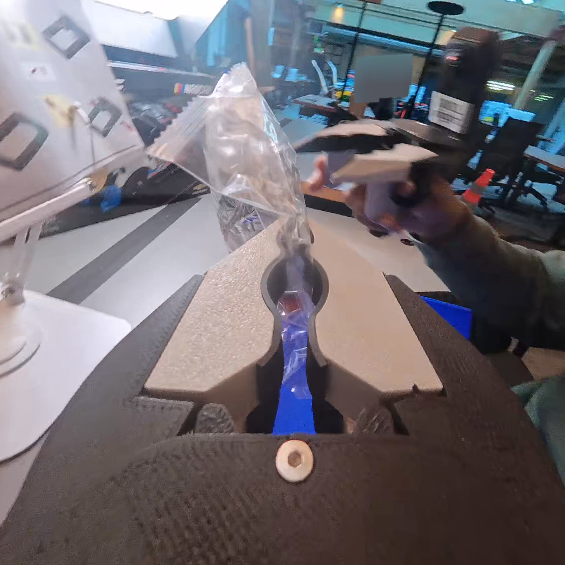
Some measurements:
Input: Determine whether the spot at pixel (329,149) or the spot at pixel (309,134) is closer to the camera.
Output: The spot at pixel (329,149).
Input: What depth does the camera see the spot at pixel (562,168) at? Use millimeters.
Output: Approximately 2526 mm.
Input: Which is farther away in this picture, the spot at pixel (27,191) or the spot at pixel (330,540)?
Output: The spot at pixel (27,191).
